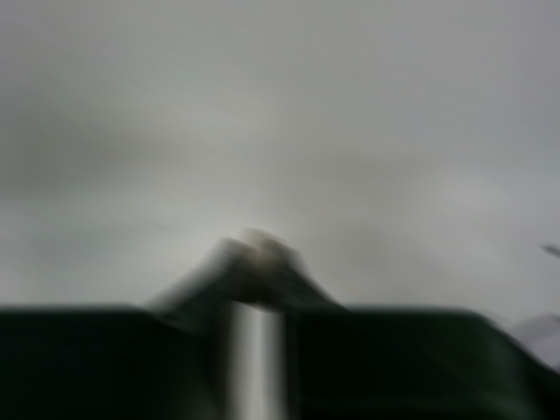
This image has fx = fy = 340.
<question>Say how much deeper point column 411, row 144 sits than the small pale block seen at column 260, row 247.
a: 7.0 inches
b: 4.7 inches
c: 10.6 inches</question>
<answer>c</answer>
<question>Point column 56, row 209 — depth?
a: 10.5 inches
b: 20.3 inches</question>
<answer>a</answer>
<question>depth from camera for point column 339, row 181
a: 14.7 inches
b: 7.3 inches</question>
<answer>a</answer>
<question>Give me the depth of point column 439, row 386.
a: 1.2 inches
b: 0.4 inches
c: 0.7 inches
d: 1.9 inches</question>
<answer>a</answer>
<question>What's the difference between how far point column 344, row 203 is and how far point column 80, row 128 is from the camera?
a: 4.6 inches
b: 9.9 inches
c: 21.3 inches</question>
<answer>a</answer>
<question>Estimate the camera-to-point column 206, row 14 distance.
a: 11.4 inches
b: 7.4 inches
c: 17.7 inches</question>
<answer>a</answer>
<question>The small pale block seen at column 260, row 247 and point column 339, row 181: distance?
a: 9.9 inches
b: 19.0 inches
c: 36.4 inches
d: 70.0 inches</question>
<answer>a</answer>
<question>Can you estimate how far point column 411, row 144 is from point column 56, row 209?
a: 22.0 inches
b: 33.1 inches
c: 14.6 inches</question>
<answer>c</answer>
